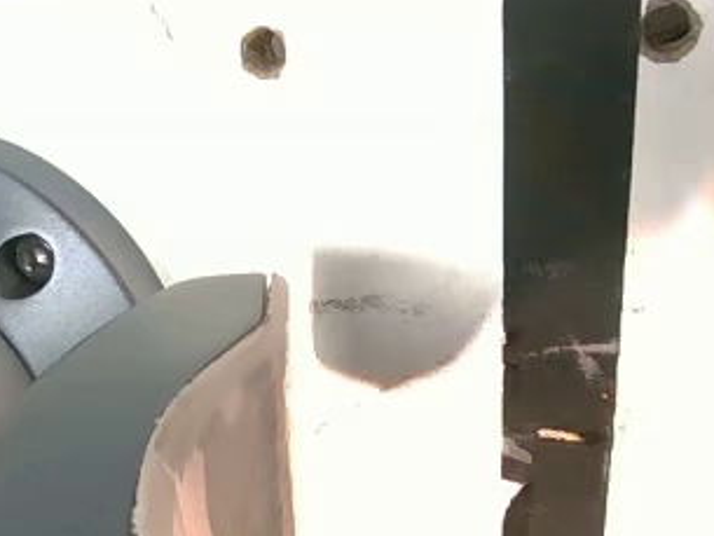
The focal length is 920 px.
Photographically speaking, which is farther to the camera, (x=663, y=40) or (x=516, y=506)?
(x=516, y=506)

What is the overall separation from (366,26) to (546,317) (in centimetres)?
5.9

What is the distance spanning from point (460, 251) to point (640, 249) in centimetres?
3.0

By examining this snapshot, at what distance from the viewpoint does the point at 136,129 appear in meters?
0.176

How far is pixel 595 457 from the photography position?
0.175 metres

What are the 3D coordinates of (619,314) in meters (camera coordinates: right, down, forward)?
(0.045, 0.009, 0.164)

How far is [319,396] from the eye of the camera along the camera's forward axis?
0.187 m

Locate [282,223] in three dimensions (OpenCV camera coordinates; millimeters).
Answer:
(-14, -8, 175)

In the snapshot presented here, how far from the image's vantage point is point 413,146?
0.163m

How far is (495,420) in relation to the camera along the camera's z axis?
178mm

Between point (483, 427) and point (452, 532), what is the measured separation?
0.027m

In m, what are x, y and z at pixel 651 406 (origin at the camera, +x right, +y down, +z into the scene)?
(0.053, 0.025, 0.168)

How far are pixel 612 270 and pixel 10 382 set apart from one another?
0.370 feet

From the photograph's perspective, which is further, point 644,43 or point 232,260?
point 232,260

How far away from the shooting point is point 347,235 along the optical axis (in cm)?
17.2

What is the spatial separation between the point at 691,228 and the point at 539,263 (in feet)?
0.082

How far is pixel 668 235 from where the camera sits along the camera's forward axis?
156 millimetres

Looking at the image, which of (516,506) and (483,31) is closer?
(483,31)

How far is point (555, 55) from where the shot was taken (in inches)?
5.96

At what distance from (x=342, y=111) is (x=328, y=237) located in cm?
2.4

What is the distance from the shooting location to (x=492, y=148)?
15.9 centimetres
